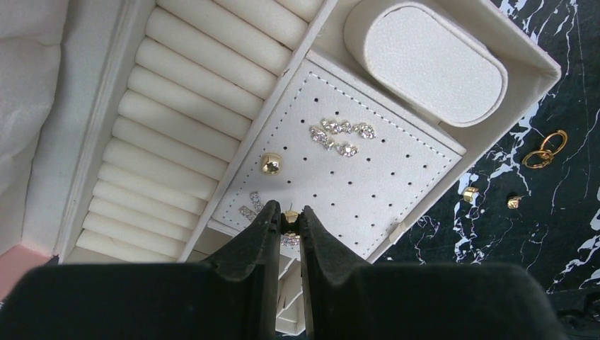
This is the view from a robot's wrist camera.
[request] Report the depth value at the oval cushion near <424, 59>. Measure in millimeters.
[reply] 125 millimeters
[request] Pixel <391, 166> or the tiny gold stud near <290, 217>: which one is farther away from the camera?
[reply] pixel <391, 166>
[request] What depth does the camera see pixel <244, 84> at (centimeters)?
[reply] 14.4 centimeters
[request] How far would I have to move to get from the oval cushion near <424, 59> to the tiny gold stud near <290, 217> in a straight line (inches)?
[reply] 3.4 inches
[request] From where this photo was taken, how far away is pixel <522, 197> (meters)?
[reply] 0.279 meters
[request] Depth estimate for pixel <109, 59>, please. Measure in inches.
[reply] 4.8 inches
